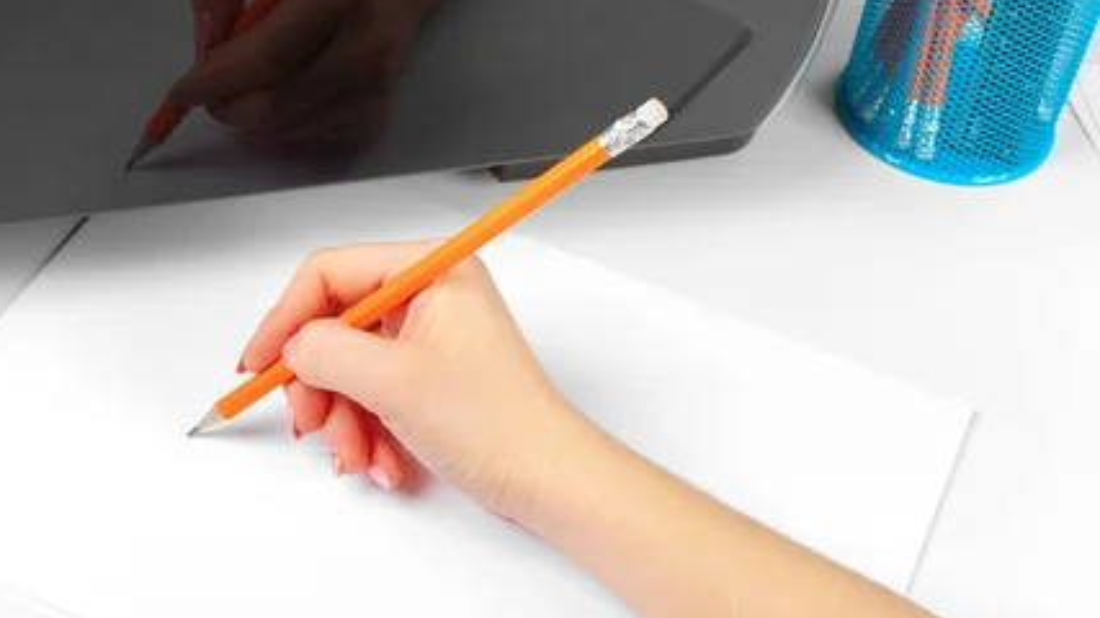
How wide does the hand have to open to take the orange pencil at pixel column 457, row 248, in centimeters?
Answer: 0.8 cm.
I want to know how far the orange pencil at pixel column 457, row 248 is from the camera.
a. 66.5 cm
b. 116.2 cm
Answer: a
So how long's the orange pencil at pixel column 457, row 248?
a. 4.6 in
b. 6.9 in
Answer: b
